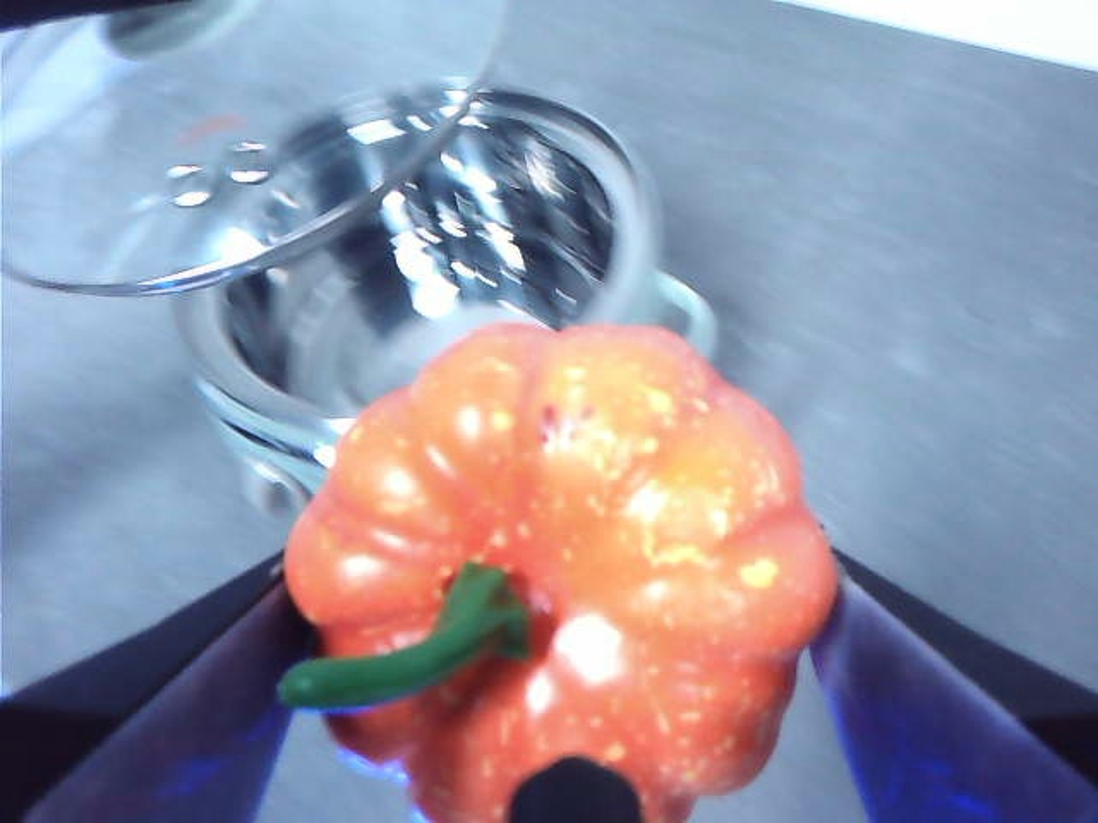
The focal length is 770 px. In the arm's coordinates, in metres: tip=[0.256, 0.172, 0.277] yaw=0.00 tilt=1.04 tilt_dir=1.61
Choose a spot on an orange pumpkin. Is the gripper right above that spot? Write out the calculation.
Orange pumpkin: at (585, 516)
Going straight down, the gripper lands at: (562, 558)
Gap right in the picture ≈ 0.005 m
Gap up in the picture ≈ -0.018 m (as if seen from straight overhead; perspective puts the point's pixel above the landing spot)
Picture right, in the arm's axes = (cos(yaw), sin(yaw)) = (cos(0.00), sin(0.00)) = (1.000, 0.000)
Picture up, in the arm's axes = (-sin(yaw), cos(yaw)) = (0.000, 1.000)
Move = gap right × picture right + gap up × picture up = 0.005 × (1.000, 0.000) + (-0.018) × (0.000, 1.000) = (0.005, -0.018) m
Target = tip + move = (0.256, 0.172) + (0.005, -0.018) = (0.261, 0.154) m
Distance to move = √(0.005² + (-0.018)²) = 0.019 m
Lined up (within 0.02 m)? 0.019 < 0.02, so yes
